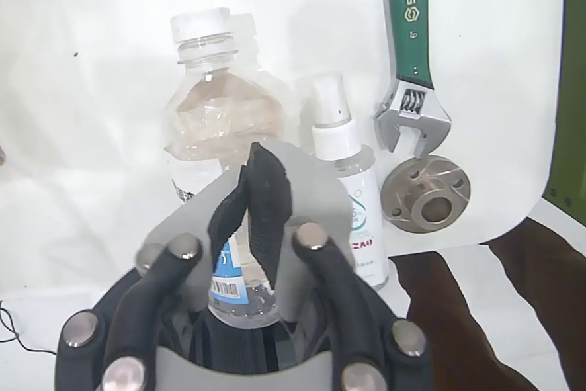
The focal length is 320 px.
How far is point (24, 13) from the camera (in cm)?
19.6
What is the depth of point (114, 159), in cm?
23.1
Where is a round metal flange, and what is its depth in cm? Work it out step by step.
Pixel: (426, 194)
Opposite edges: (419, 158), (432, 231)
Size in the image = sqrt((432 - 419)^2 + (231 - 158)^2) = 74 px
True size ≈ 4.8 cm
Depth = focal length * true size / size in the image = 320 * 4.8 / 74 = 20.8 cm
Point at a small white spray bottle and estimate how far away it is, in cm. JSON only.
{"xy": [338, 145], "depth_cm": 17.8}
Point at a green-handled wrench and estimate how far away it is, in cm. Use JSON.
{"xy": [411, 104], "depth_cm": 18.6}
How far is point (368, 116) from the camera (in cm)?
19.9
